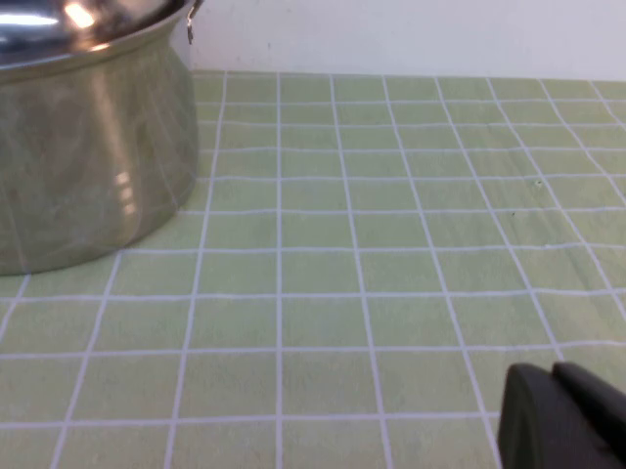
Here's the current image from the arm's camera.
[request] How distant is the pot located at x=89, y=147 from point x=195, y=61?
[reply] 10 inches
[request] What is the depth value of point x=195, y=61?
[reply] 21 inches
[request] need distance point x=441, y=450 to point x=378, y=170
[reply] 9 inches
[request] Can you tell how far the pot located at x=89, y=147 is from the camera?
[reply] 12 inches
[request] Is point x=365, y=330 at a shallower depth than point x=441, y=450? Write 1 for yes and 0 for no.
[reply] 0
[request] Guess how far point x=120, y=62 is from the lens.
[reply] 12 inches
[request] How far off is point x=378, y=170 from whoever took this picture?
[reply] 17 inches
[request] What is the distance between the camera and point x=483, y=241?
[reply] 15 inches
